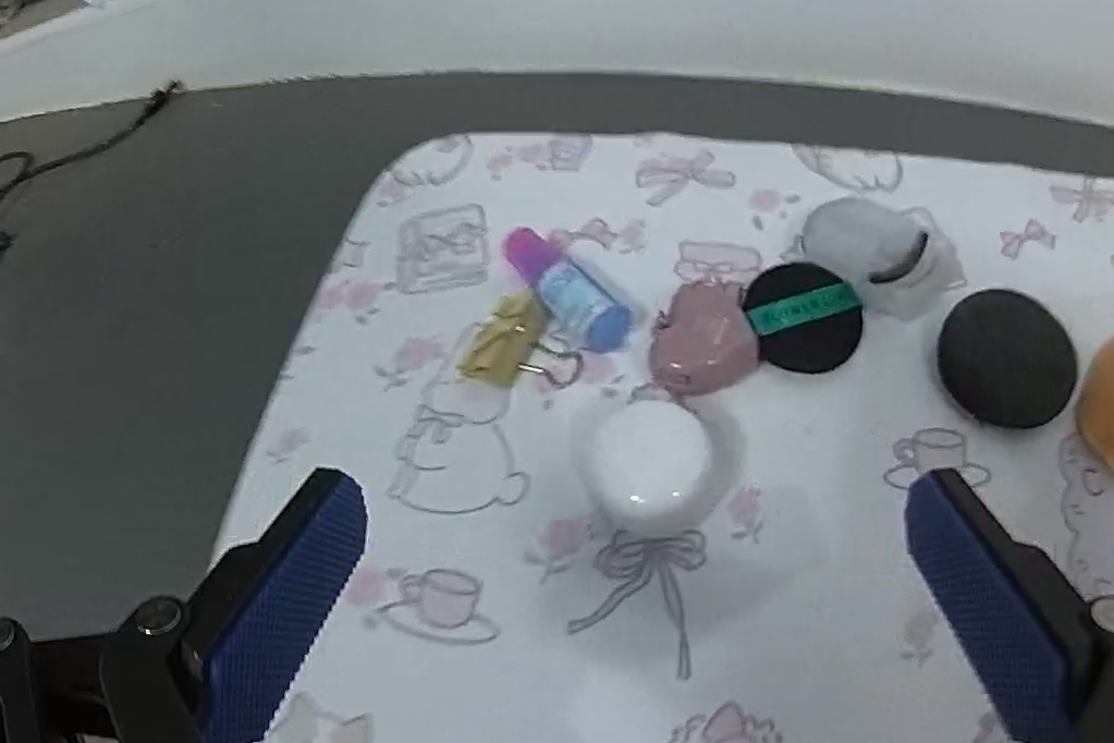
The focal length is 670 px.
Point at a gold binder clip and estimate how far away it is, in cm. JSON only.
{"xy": [507, 341], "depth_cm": 22.5}
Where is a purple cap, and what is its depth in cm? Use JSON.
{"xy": [530, 252], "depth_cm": 24.0}
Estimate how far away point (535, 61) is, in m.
0.335
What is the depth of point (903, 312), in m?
0.231
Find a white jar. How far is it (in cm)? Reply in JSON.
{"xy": [651, 469], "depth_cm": 18.0}
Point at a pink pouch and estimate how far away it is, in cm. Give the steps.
Location: (704, 341)
Opposite edges: (679, 288), (716, 391)
Apparent span = √((716 - 679)² + (391 - 288)²) = 109 px
Physical span ≈ 3.6 cm
Distance from the camera = focal length × physical span / apparent span = 670 × 3.6 / 109 = 22.1 cm
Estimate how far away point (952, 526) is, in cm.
9.2
